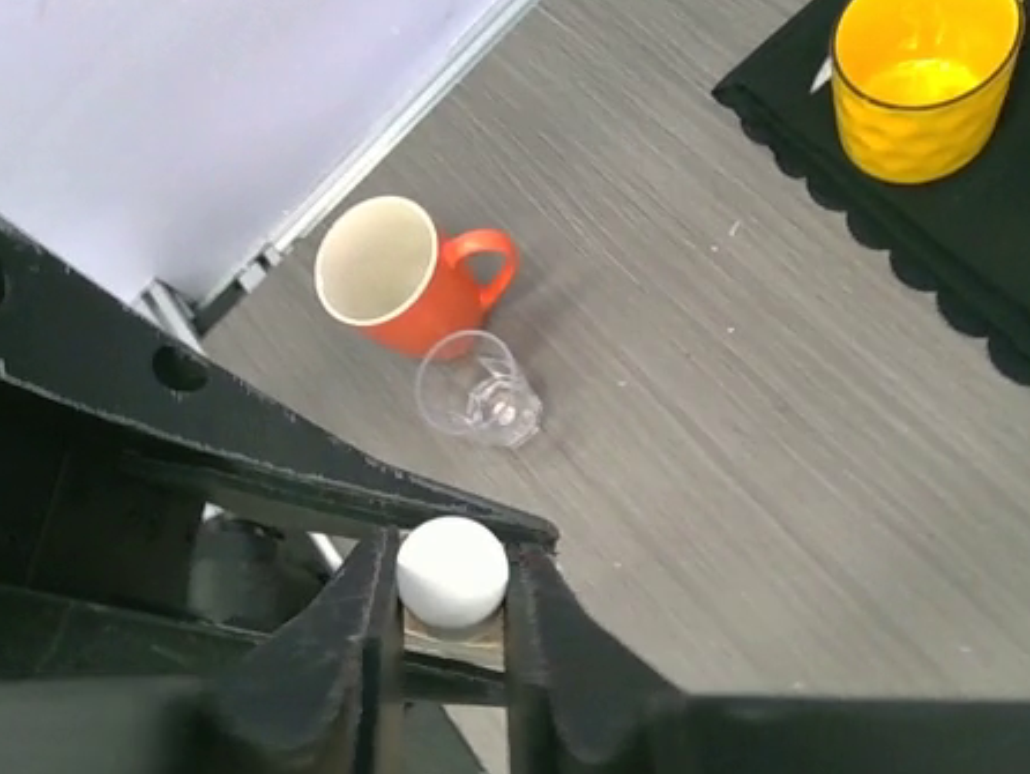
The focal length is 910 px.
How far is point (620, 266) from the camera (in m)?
0.585
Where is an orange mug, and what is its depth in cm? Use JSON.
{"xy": [391, 273], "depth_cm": 56.8}
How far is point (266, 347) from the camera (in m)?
0.687
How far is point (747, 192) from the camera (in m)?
0.563
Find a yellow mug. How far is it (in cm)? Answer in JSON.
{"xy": [924, 38], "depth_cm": 49.6}
